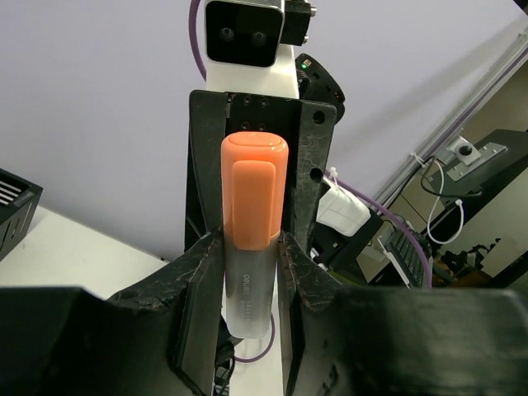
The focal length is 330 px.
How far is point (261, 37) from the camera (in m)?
0.180
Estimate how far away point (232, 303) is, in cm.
14.3
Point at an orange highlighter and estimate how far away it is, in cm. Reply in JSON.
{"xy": [253, 156], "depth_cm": 10.8}
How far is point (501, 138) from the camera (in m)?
0.706
